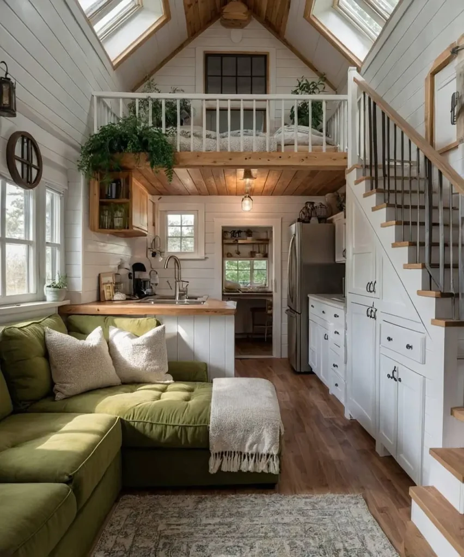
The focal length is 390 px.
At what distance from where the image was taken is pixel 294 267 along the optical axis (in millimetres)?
4734

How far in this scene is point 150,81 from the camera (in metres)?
4.86

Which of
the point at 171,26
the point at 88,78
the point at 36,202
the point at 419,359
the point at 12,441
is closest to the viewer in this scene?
the point at 12,441

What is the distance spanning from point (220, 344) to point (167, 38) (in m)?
3.97

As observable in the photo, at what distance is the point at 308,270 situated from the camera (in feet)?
15.2

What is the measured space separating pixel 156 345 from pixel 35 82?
197cm

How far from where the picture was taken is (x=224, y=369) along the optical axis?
3102mm

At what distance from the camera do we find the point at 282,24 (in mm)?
4910

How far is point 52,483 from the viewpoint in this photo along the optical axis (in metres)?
1.48

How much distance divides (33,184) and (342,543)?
2790 millimetres

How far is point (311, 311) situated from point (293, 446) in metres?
2.01

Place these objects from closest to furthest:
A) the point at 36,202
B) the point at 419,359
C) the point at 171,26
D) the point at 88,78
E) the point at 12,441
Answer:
the point at 12,441 → the point at 419,359 → the point at 36,202 → the point at 88,78 → the point at 171,26

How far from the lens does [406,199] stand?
3.02m

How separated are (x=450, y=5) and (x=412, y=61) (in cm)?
58

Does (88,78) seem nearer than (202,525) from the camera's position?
No

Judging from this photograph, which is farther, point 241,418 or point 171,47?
point 171,47

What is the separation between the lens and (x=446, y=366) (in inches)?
73.4

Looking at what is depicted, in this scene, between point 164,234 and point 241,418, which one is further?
point 164,234

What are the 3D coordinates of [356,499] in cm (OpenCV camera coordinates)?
(68, 120, 209)

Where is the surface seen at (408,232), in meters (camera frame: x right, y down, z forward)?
(1.17, -0.31, 2.57)

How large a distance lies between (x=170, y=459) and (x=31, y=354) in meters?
1.01

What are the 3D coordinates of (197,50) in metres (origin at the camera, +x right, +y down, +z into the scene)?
(-0.46, -3.10, 5.26)

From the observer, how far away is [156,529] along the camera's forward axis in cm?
185
